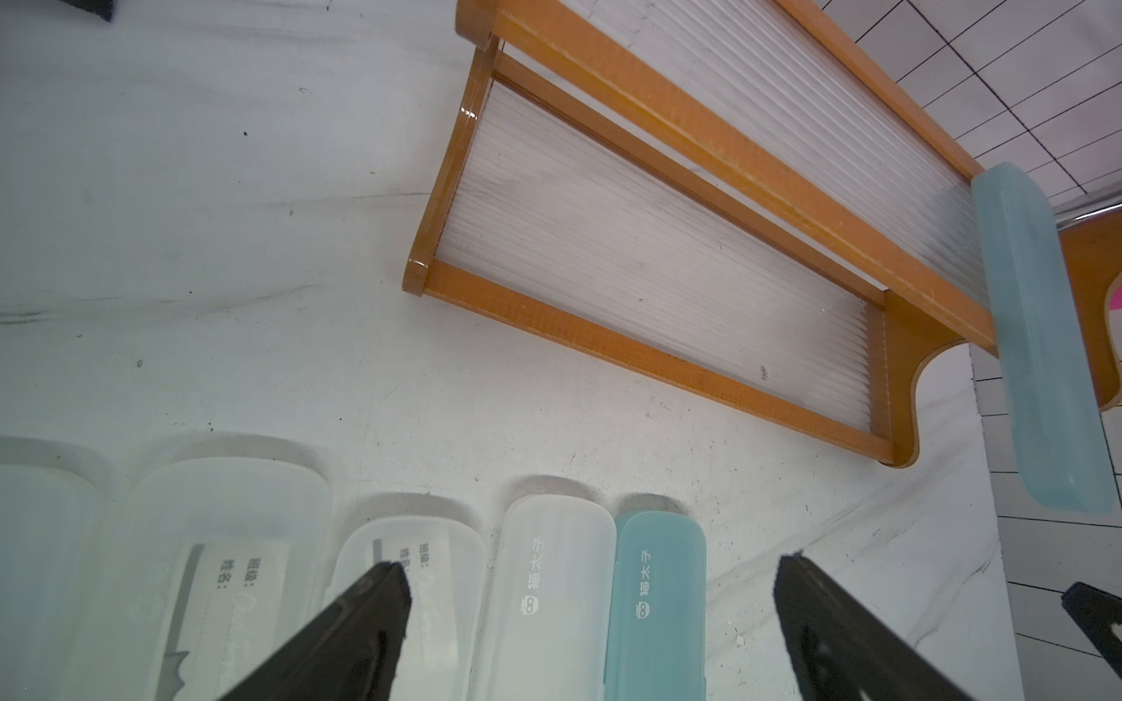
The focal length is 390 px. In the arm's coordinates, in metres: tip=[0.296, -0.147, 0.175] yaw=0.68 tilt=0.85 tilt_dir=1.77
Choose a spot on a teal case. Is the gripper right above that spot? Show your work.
Teal case: at (656, 624)
Going straight down, the gripper lands at: (448, 509)
Gap right in the picture ≈ 0.137 m
Gap up in the picture ≈ -0.072 m
Picture right, in the arm's axes = (cos(yaw), sin(yaw)) = (cos(0.68), sin(0.68)) = (0.778, 0.629)
Picture up, in the arm's axes = (-sin(yaw), cos(yaw)) = (-0.629, 0.778)
Move = gap right × picture right + gap up × picture up = 0.137 × (0.778, 0.629) + (-0.072) × (-0.629, 0.778) = (0.152, 0.030) m
Goal = tip + move = (0.296, -0.147) + (0.152, 0.030) = (0.448, -0.117) m
Length of the move = √(0.152² + 0.030²) = 0.155 m
Lined up (within 0.02 m)? 0.155 ≥ 0.02, so no
